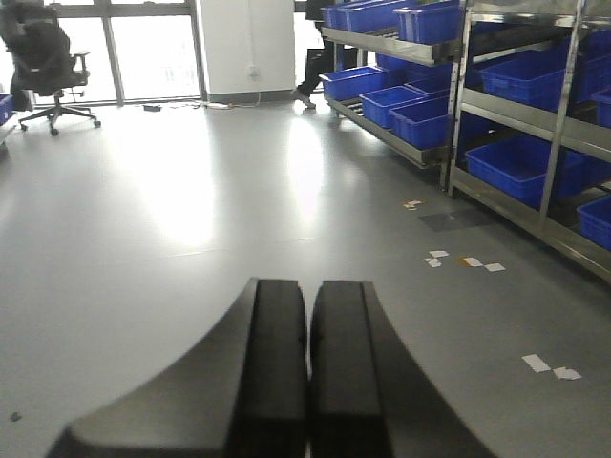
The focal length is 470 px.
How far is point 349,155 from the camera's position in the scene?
3159 millimetres

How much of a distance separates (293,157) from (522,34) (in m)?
1.464

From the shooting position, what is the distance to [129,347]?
145.5 centimetres

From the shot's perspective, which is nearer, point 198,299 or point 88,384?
point 88,384

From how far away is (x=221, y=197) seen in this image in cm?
251.8

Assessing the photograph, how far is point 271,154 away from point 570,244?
6.308 ft

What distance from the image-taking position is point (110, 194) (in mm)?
2583

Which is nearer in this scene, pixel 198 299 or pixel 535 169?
pixel 198 299

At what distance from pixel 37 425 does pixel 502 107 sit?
78.78 inches

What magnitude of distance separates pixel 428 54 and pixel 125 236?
5.540 feet

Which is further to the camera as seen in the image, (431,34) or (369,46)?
(369,46)

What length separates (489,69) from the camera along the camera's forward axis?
2070mm

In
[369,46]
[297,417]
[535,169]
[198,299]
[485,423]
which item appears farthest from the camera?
[369,46]

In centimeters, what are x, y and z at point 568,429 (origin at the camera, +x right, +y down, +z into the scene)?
(68.2, 55.8, 118.4)

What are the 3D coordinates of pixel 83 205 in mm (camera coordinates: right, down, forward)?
(-1083, -5, 2433)

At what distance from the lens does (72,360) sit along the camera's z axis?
1.406 metres

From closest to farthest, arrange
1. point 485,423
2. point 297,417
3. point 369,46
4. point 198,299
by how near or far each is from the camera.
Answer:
point 297,417 < point 485,423 < point 198,299 < point 369,46

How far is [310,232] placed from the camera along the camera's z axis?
2153 mm

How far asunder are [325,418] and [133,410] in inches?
1.09

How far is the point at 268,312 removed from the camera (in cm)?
10.0

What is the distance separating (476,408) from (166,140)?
285.0 centimetres

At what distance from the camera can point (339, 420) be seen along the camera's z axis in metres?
0.071

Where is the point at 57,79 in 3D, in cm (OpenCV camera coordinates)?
(-185.3, -99.3, 371.9)
